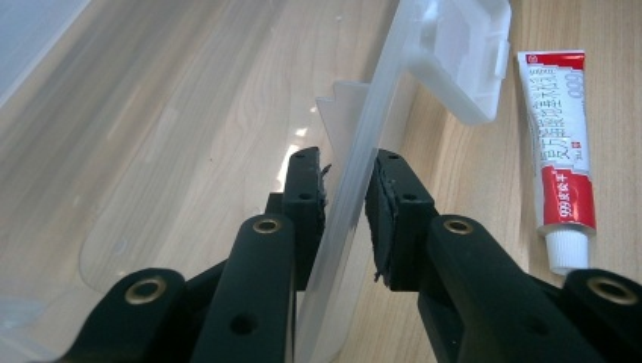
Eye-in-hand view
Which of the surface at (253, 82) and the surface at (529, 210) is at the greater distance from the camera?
surface at (253, 82)

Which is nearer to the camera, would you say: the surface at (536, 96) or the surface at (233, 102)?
surface at (536, 96)

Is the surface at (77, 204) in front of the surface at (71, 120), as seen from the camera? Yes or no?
yes

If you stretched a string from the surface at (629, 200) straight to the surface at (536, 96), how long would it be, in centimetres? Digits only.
6.6

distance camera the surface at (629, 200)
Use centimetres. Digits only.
15.6

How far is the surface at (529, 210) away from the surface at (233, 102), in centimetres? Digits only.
19.5

